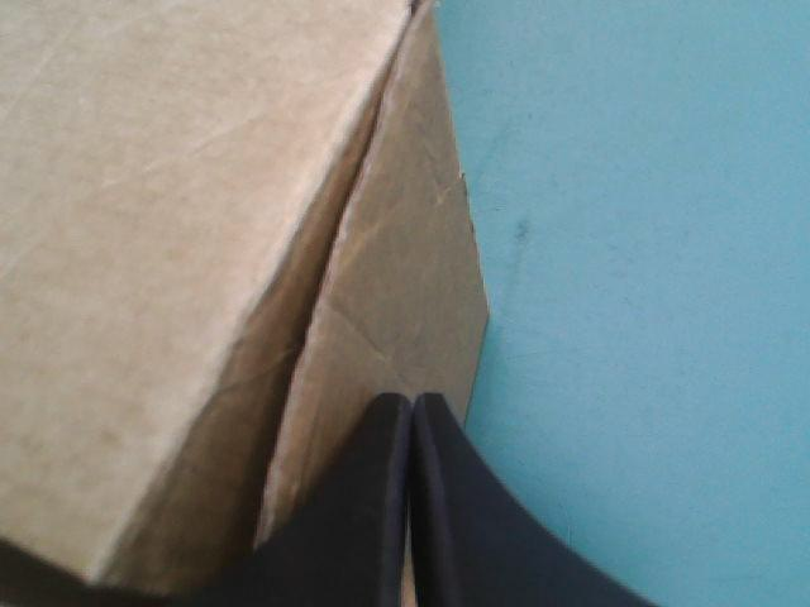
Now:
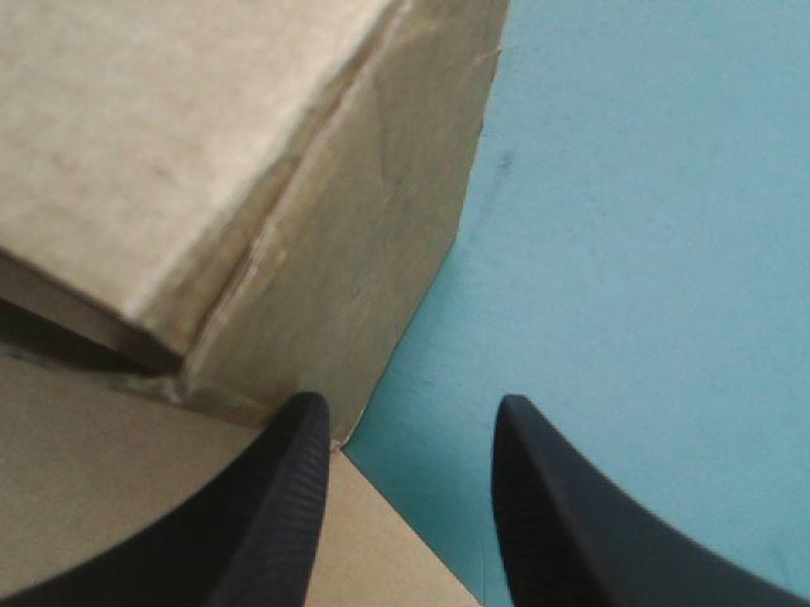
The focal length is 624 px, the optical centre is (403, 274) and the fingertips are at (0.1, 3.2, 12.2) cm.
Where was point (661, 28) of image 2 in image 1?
[648, 65]
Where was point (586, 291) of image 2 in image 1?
[628, 342]
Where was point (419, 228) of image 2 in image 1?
[440, 343]
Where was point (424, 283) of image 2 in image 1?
[469, 373]
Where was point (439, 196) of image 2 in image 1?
[451, 306]
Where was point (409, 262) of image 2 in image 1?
[442, 372]
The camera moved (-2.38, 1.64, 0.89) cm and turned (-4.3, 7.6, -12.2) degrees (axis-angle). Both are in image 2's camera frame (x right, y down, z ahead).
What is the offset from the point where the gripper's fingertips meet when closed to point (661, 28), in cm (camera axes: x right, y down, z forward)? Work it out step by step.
Same point in image 1: (648, 65)
Lens distortion: small
Corrected for the turn = (648, 65) rotated by (4.3, -7.6, 12.2) degrees = (604, 70)
Parallax in x = 604 - 661 = -57 px
Pixels from centre = 604 - 403 = 201 px
Depth = (focal length × move right - pixels from centre × move ahead) / parallax = (624 × (-2.38) - 201 × 0.89) / (-57) = (-1485.12 - 178.89) / (-57) = -1664.01 / (-57) = 29.2 cm
Right of the camera ≈ 12.0 cm
Down from the camera ≈ -11.4 cm
From the fingertips = (right, down, depth) - fingertips = (12.0, -11.4, 29.2) - (0.1, 3.2, 12.2) = (11.9, -14.6, 17.0) cm
Between the fingers? no
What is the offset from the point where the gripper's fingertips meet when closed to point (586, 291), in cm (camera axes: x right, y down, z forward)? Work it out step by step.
Same point in image 1: (628, 342)
Lens distortion: small
Corrected for the turn = (628, 342) rotated by (4.3, -7.6, 12.2) degrees = (524, 329)
Parallax in x = 524 - 586 = -62 px
Pixels from centre = 524 - 403 = 121 px
Depth = (focal length × move right - pixels from centre × move ahead) / parallax = (624 × (-2.38) - 121 × 0.89) / (-62) = (-1485.12 - 107.69) / (-62) = -1592.81 / (-62) = 25.7 cm
Right of the camera = (x - centre x) × depth / focal length = (586 - 403) × 25.7 / 624 = 7.5 cm
Down from the camera = (y - centre y) × depth / focal length = (291 - 274) × 25.7 / 624 = 0.7 cm
From the fingertips = (right, down, depth) - fingertips = (7.5, 0.7, 25.7) - (0.1, 3.2, 12.2) = (7.4, -2.5, 13.5) cm
Between the fingers? no
